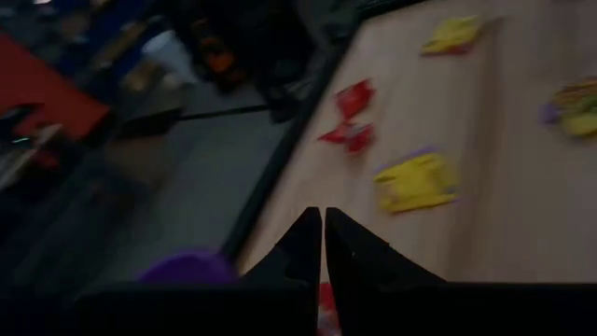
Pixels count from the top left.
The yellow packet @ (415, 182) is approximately 78 mm in width.
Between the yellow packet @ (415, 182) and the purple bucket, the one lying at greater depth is the yellow packet.
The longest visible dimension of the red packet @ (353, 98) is 58 mm.
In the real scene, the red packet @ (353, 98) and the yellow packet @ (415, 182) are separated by 190 mm, point to point.
